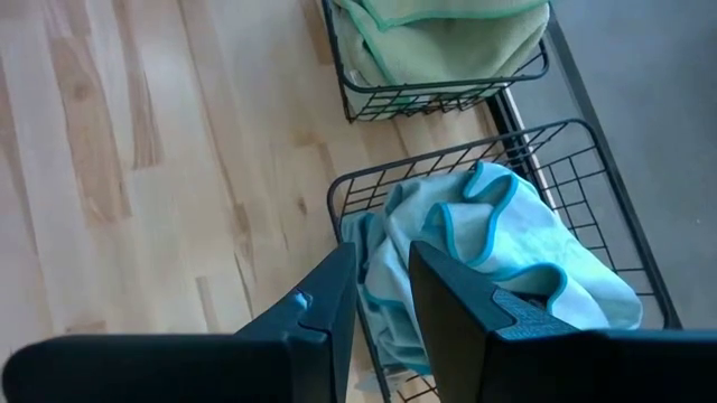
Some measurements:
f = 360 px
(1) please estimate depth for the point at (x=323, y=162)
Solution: Around 43.0 centimetres.
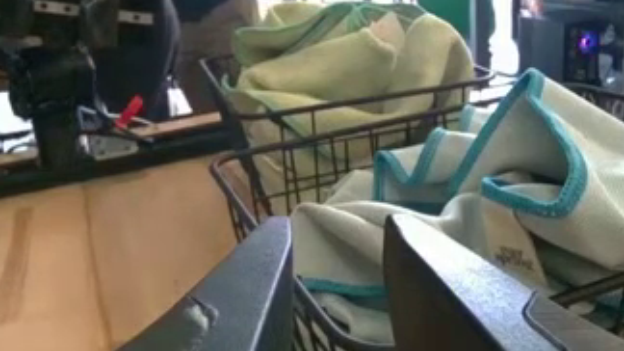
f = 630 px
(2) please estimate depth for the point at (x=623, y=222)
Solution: Around 21.8 centimetres.
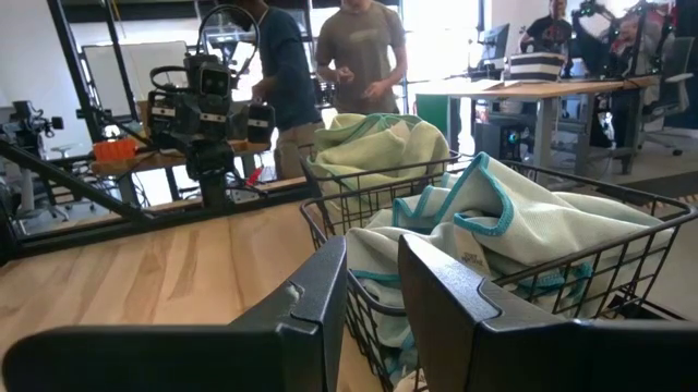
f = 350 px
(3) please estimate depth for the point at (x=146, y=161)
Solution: Around 158.2 centimetres.
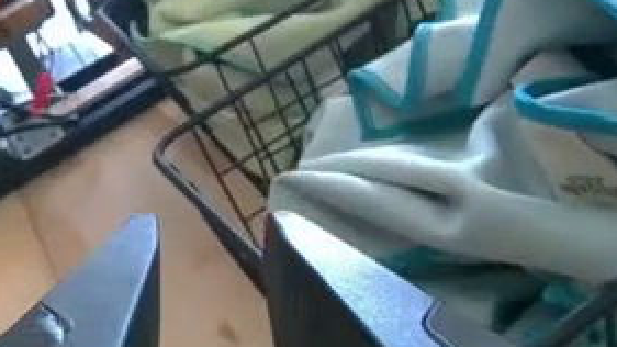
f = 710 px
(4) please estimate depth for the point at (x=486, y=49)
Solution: Around 27.5 centimetres.
